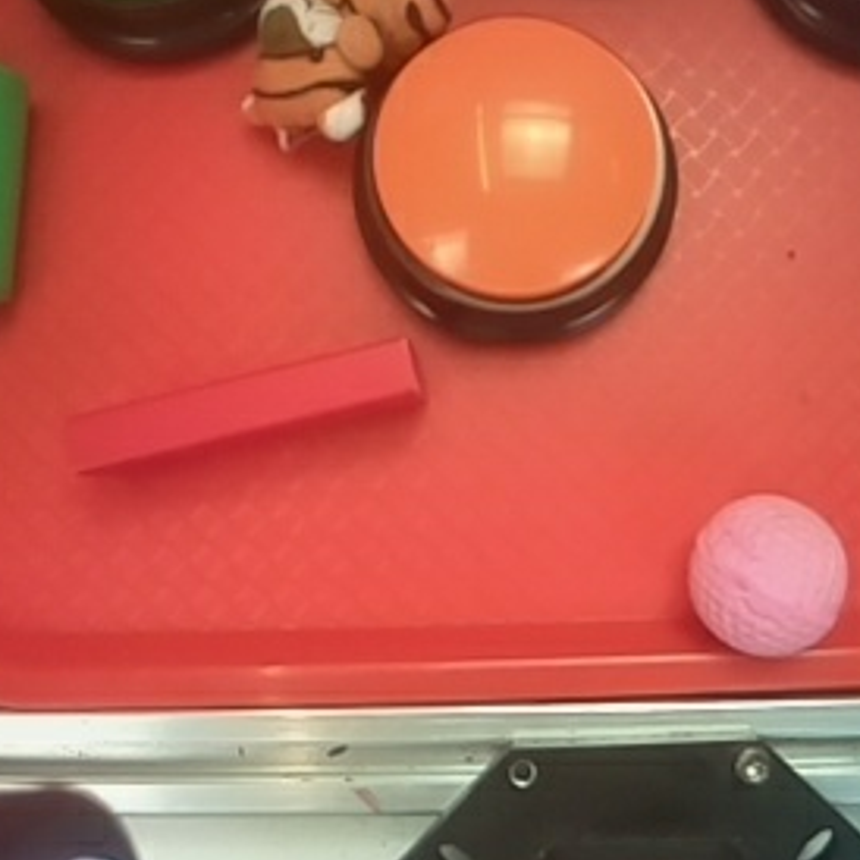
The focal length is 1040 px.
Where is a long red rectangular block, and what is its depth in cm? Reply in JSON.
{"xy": [243, 406], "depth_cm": 25.7}
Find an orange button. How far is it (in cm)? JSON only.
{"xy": [519, 161], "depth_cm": 25.4}
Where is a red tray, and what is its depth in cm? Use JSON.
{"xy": [544, 563], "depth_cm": 28.5}
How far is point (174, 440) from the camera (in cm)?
25.7
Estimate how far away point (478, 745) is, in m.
0.28
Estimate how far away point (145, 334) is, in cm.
28.5
